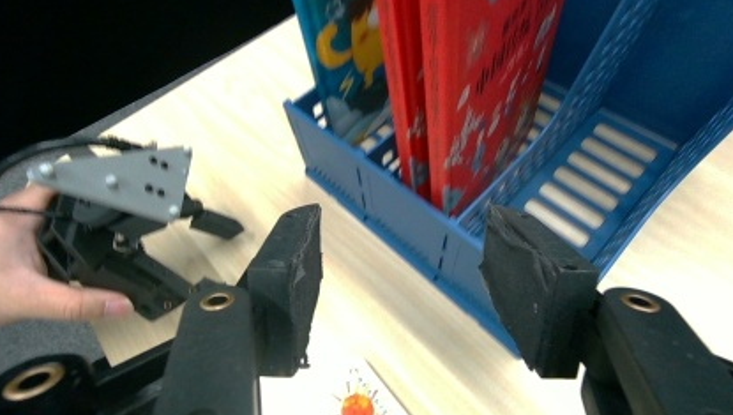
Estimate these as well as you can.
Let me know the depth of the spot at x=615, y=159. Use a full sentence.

In camera coordinates, the spot at x=615, y=159 has a depth of 35.8 cm.

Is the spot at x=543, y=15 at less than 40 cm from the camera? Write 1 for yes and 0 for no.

1

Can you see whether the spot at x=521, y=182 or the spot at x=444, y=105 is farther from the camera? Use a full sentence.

Of the spot at x=521, y=182 and the spot at x=444, y=105, the one with the larger depth is the spot at x=521, y=182.

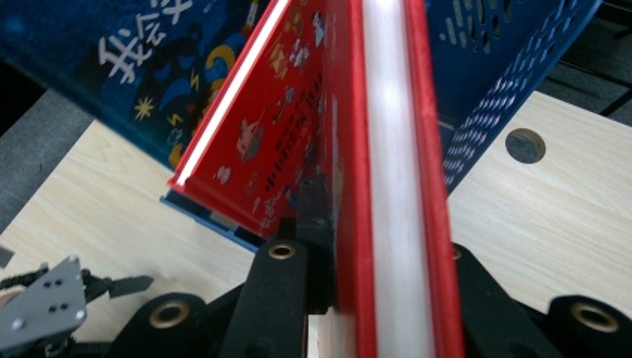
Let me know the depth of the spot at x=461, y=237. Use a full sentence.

In camera coordinates, the spot at x=461, y=237 has a depth of 38.4 cm.

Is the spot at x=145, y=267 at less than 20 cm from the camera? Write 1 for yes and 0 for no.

0

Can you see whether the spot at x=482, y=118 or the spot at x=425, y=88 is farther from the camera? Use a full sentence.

Of the spot at x=482, y=118 and the spot at x=425, y=88, the one with the larger depth is the spot at x=482, y=118.

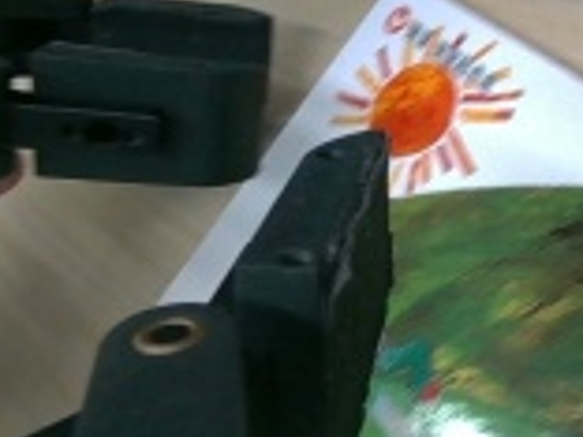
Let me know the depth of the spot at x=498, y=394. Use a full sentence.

In camera coordinates, the spot at x=498, y=394 has a depth of 13.7 cm.

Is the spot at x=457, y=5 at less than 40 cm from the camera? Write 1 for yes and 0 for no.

1

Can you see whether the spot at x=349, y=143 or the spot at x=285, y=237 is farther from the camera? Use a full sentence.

Of the spot at x=349, y=143 and the spot at x=285, y=237, the one with the larger depth is the spot at x=349, y=143.

